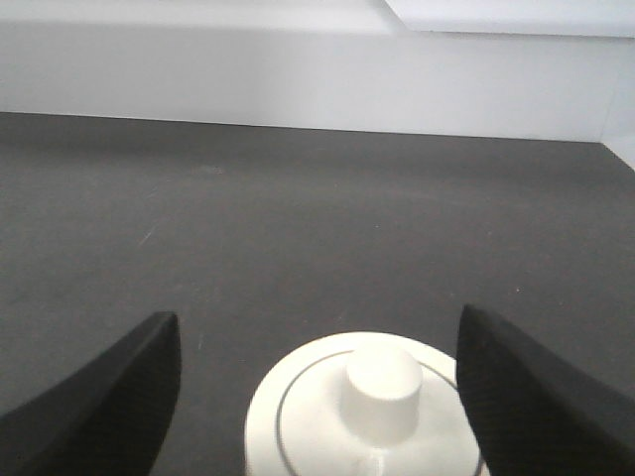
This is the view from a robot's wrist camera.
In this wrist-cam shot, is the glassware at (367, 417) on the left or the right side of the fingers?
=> Right
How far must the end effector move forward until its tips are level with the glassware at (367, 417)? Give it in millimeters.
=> Roughly 9 millimeters
